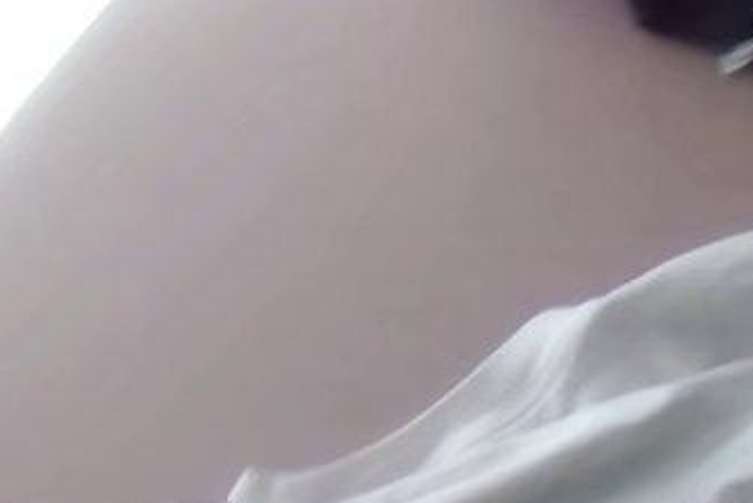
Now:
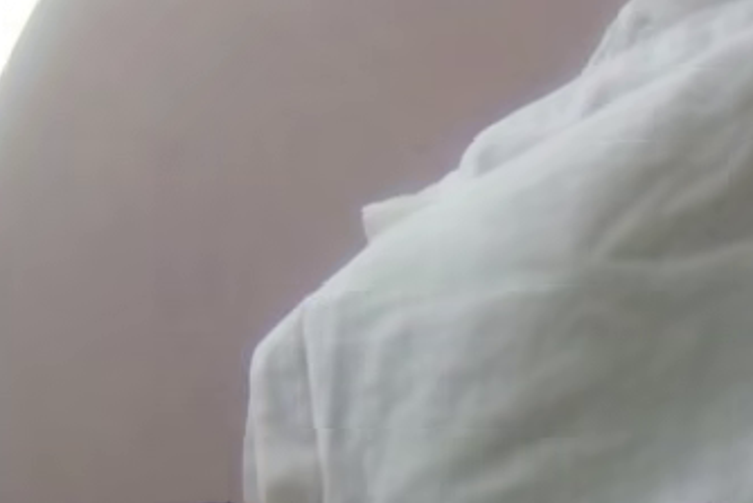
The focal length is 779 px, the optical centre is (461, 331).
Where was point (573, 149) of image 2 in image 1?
out of view
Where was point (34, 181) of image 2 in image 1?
out of view
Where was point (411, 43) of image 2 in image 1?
[96, 502]
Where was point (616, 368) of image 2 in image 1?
out of view
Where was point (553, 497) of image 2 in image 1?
out of view
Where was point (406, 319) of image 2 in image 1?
out of view
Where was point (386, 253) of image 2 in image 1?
out of view
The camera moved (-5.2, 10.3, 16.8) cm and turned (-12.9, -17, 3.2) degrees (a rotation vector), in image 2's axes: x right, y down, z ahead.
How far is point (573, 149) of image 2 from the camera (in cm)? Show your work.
Same point in image 1: out of view, so can't triangulate
Depth by eye ≈ 19.0 cm
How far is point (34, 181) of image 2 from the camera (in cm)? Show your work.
Same point in image 1: out of view, so can't triangulate
Depth by eye ≈ 31.7 cm
